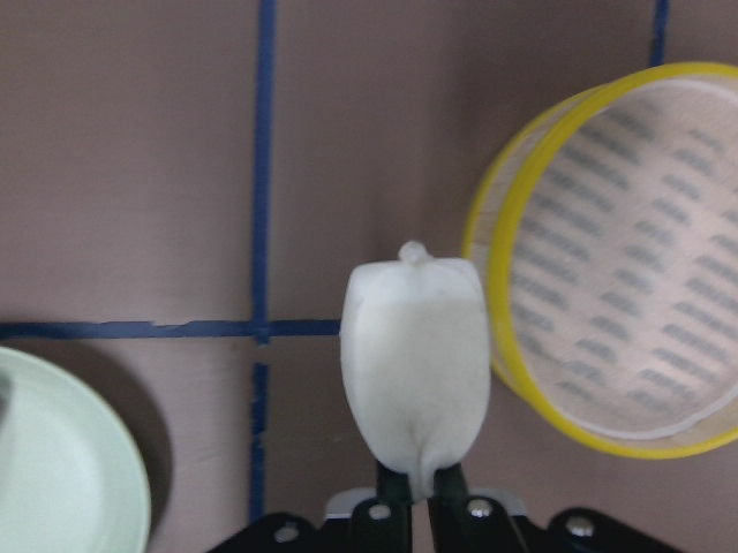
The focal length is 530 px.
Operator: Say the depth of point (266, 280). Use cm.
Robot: 32.9 cm.
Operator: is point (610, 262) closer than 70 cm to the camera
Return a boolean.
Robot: True
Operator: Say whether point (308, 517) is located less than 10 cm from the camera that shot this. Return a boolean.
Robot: False
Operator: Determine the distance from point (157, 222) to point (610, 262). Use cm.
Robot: 26.6 cm.
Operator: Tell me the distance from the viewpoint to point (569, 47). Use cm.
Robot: 33.4 cm.
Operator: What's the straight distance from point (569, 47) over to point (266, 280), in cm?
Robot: 23.7 cm.
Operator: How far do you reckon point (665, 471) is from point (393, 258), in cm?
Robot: 25.3 cm.
